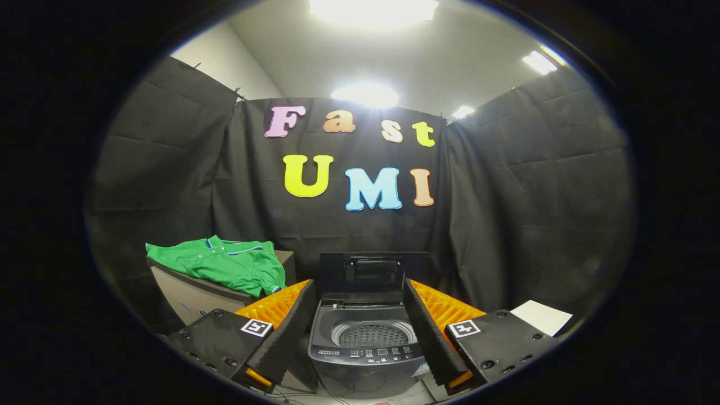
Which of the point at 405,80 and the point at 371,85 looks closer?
the point at 405,80

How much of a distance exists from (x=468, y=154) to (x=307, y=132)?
1.178 meters

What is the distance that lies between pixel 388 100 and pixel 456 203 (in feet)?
8.736

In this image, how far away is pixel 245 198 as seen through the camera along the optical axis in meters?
0.970

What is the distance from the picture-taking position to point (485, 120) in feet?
3.135

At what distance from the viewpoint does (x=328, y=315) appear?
1.737 ft

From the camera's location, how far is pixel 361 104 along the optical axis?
1.264 meters

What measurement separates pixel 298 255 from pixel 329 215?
347mm

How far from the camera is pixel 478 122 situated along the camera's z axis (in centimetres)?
103.2

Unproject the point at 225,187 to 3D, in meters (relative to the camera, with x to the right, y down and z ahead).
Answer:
(-0.860, -0.164, 0.900)

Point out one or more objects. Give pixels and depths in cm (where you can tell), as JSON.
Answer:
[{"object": "box", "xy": [191, 294]}, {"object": "green polo shirt", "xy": [229, 265], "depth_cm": 31.6}, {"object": "small grey top-loading washing machine", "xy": [365, 351]}]

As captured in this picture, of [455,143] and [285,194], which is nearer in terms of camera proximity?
[285,194]

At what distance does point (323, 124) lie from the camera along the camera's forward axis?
1183 mm

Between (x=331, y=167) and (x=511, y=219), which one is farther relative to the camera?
(x=331, y=167)

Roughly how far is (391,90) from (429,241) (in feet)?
9.128

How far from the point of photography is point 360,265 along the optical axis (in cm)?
55.4

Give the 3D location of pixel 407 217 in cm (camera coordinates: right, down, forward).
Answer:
(28.3, 5.5, 118.9)

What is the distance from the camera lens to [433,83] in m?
2.075
